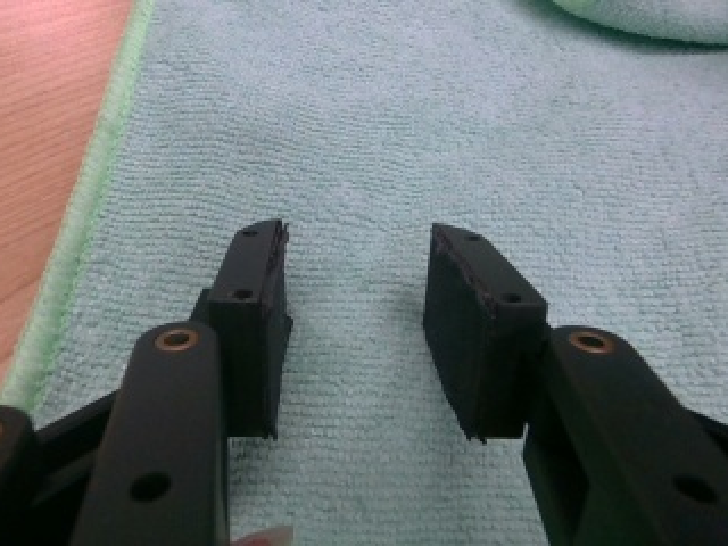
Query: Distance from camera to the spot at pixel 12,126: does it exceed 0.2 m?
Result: no
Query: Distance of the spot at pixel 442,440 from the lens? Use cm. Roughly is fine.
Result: Approximately 10 cm.
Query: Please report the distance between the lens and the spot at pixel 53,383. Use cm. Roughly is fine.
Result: 9 cm, roughly.
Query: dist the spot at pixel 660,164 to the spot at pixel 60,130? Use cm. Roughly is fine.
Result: The distance is about 17 cm.
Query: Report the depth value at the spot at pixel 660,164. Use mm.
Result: About 154 mm.
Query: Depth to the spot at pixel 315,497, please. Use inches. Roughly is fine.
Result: Its depth is about 4 in.
